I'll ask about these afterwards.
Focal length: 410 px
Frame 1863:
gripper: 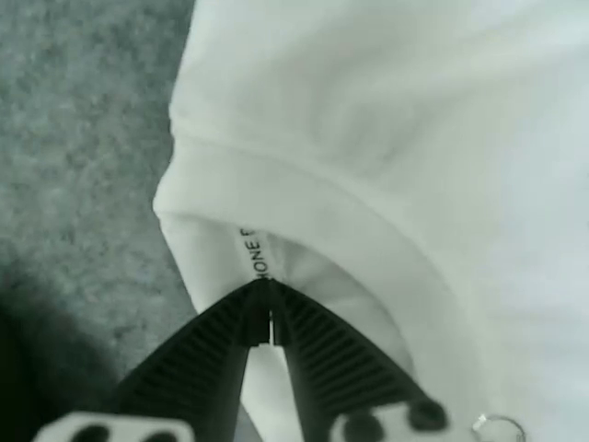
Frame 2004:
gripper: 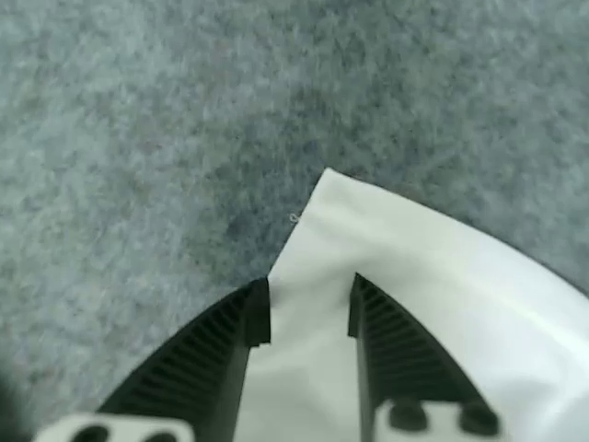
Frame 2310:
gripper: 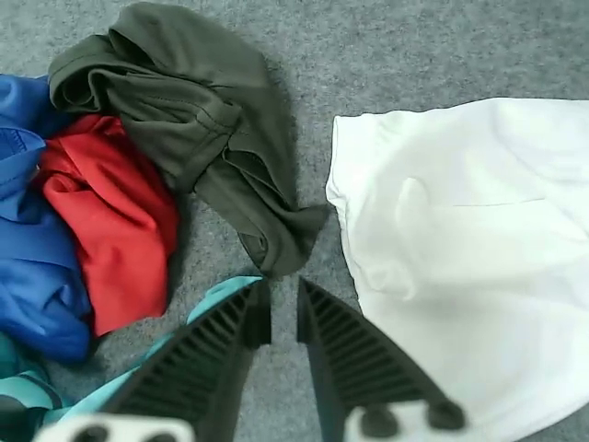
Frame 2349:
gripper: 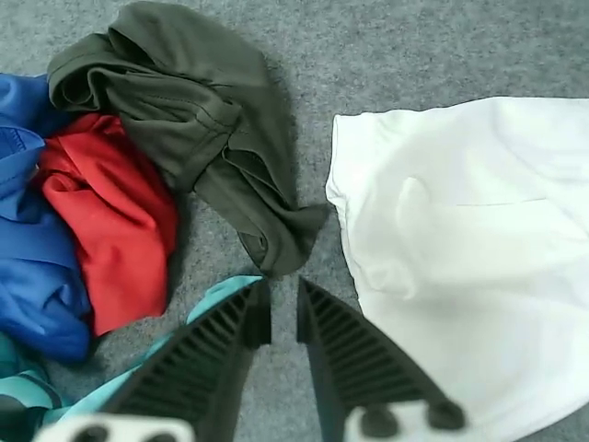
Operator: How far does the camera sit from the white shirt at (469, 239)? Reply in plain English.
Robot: The camera is 27.3 centimeters from the white shirt at (469, 239).
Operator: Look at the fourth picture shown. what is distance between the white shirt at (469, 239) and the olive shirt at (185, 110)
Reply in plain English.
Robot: ~19.8 centimeters
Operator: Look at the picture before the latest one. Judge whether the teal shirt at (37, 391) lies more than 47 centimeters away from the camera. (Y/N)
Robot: N
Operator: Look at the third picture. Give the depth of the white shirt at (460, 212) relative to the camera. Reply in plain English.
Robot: Roughly 27.9 centimeters from the viewpoint.
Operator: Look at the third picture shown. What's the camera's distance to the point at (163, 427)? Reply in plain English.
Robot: Around 7.2 centimeters.
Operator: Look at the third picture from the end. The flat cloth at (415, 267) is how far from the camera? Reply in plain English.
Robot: 12.8 centimeters or so.
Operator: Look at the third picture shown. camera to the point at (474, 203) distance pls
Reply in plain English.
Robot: Estimated at 27.9 centimeters.
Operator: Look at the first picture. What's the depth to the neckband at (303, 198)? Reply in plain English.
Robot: I'd say 13.6 centimeters.
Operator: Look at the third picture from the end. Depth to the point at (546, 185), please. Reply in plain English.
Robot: Depth: 12.6 centimeters.
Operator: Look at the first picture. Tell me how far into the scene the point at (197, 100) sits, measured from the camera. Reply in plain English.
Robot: 12.5 centimeters or so.
